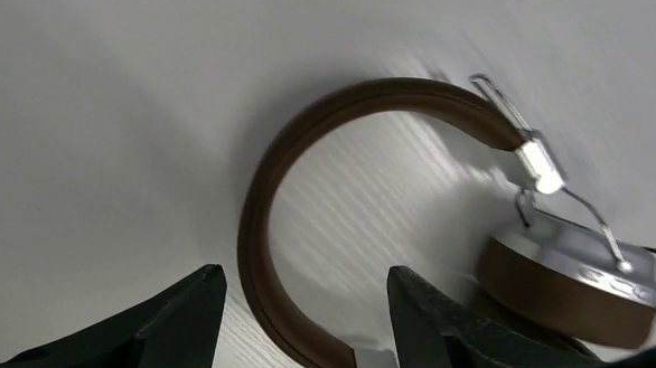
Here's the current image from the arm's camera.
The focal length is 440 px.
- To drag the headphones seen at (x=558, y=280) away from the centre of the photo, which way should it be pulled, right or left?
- Right.
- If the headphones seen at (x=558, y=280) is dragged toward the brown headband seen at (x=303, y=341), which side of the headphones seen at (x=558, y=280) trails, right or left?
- Right.
